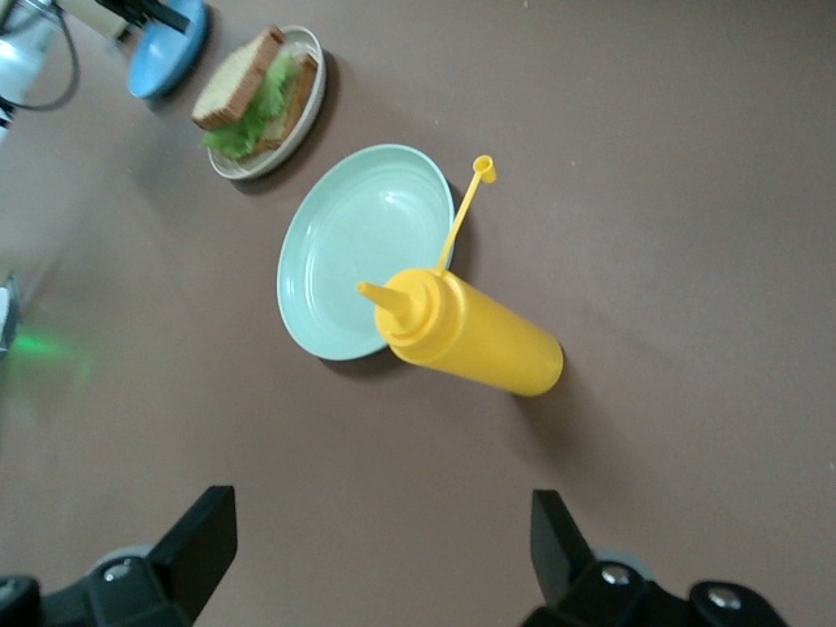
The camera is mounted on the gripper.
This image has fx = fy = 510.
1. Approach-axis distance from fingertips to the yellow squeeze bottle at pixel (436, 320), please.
69 millimetres
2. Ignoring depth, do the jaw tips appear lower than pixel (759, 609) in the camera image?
No
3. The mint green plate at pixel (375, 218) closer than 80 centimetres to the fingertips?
Yes
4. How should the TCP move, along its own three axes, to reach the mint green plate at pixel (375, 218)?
28 millimetres to the left; 113 millimetres up; 316 millimetres forward
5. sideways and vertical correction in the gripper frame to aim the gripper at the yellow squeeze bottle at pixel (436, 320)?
19 millimetres to the right; 50 millimetres up
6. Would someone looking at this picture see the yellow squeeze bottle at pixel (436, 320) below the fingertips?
No
